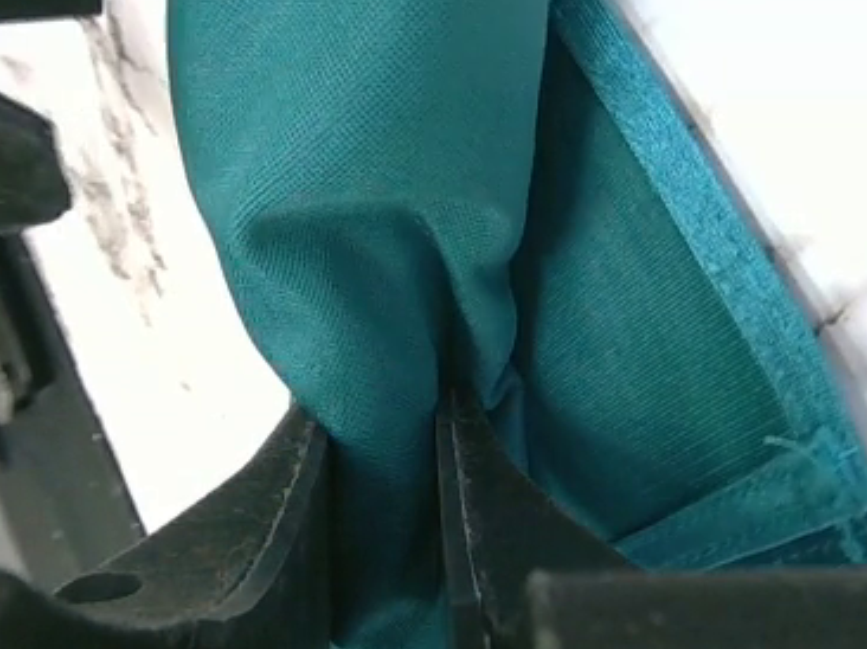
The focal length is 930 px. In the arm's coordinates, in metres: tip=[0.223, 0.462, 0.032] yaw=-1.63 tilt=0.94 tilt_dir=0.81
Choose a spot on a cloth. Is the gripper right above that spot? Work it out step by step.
Cloth: at (453, 183)
Going straight down, the gripper lands at: (456, 380)
Error right in the image ≈ 0.023 m
Error up in the image ≈ 0.040 m
Image right, in the arm's axes = (cos(yaw), sin(yaw)) = (cos(-1.63), sin(-1.63)) = (-0.059, -0.998)
Image up, in the arm's axes = (-sin(yaw), cos(yaw)) = (0.998, -0.059)
Move = error right * image right + error up * image up = 0.023 * (-0.059, -0.998) + 0.040 * (0.998, -0.059) = (0.039, -0.025) m
Goal = tip + move = (0.223, 0.462) + (0.039, -0.025) = (0.262, 0.437) m
Distance to move = sqrt(0.039^2 + (-0.025)^2) = 0.046 m
Lined up (within 0.02 m)? 0.046 >= 0.02, so no
